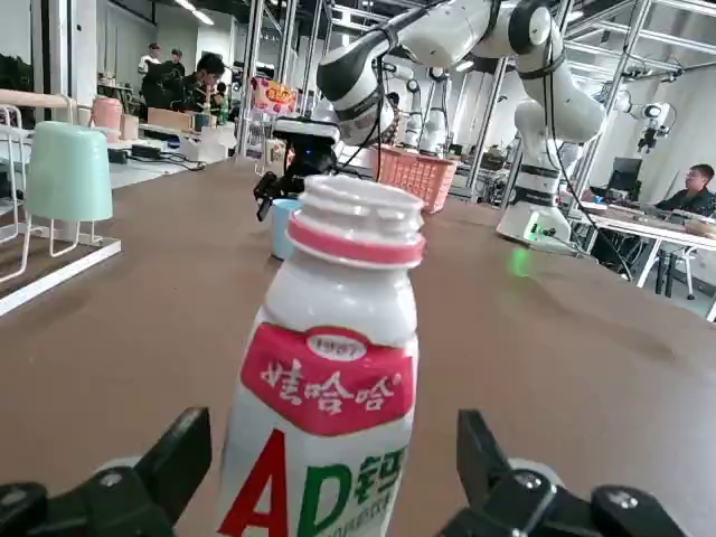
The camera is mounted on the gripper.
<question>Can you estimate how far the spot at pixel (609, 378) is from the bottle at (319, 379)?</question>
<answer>approximately 49.3 cm</answer>
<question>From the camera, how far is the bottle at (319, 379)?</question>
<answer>approximately 11.6 cm</answer>
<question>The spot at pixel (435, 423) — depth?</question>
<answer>approximately 35.4 cm</answer>
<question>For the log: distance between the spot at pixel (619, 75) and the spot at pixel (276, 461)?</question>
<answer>approximately 294.3 cm</answer>
